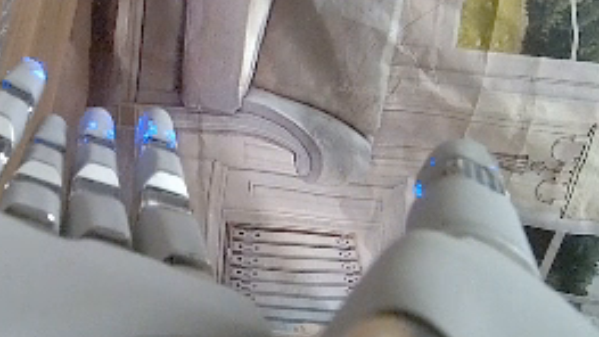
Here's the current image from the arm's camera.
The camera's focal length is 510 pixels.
Q: Okay, the spot at column 429, row 144 versus the spot at column 135, row 10: which one's closer to the camera?
A: the spot at column 135, row 10
Q: How far apart are the spot at column 135, row 10 and the spot at column 279, row 283 in real space, point to point?
A: roughly 0.33 metres
Q: How far does the camera sit from the spot at column 247, row 103?
A: roughly 0.60 metres
